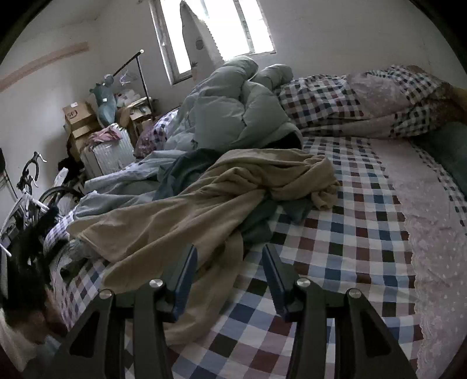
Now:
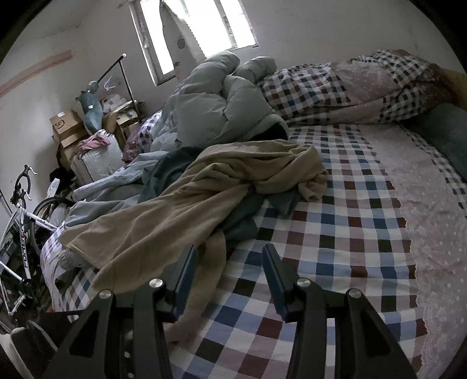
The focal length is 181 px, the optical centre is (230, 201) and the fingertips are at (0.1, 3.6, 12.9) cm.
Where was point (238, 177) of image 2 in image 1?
[256, 183]
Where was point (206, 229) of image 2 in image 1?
[226, 230]
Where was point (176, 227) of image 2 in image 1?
[198, 226]
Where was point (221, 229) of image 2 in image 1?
[239, 231]
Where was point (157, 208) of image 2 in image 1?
[177, 206]
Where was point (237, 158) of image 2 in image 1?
[256, 164]
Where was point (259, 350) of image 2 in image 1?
[271, 346]
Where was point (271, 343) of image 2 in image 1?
[281, 340]
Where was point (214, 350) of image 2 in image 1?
[228, 345]
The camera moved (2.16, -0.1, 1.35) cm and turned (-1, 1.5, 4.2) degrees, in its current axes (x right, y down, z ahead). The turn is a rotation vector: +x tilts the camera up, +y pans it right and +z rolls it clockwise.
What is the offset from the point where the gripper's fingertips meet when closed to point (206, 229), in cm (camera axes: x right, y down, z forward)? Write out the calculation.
Match in image 1: (226, 230)
Lens distortion: small
With the camera's turn undone = (226, 230) rotated by (1, -1.5, -4.2) degrees = (223, 227)
Shift in x = 223 − 206 = 17 px
Pixels from centre = 223 − 230 = -7 px
Depth = (focal length × move right − pixels from centre × move ahead) / shift = (181 × 2.16 − (-7) × 1.35) / 17 = (390.96 − (-9.45)) / 17 = 400.41 / 17 = 23.6 cm
Right of the camera = (x − centre x) × depth / focal length = (206 − 230) × 23.6 / 181 = -3.1 cm
Down from the camera = (y − centre y) × depth / focal length = (229 − 201) × 23.6 / 181 = 3.7 cm
From the fingertips = (right, down, depth) − fingertips = (-3.1, 3.7, 23.6) − (0.1, 3.6, 12.9) = (-3.2, 0.1, 10.7) cm
Between the fingers? no
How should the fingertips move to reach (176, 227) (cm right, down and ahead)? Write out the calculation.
Match in image 1: (198, 226)
Lens distortion: small
With the camera's turn undone = (198, 226) rotated by (1, -1.5, -4.2) degrees = (195, 225)
Shift in x = 195 − 176 = 19 px
Pixels from centre = 195 − 230 = -35 px
Depth = (focal length × move right − pixels from centre × move ahead) / shift = (181 × 2.16 − (-35) × 1.35) / 19 = (390.96 − (-47.25)) / 19 = 438.21 / 19 = 23.1 cm
Right of the camera ≈ -7.1 cm
Down from the camera ≈ 3.5 cm
From the fingertips = (right, down, depth) − fingertips = (-7.1, 3.5, 23.1) − (0.1, 3.6, 12.9) = (-7.2, -0.1, 10.2) cm
Between the fingers? no
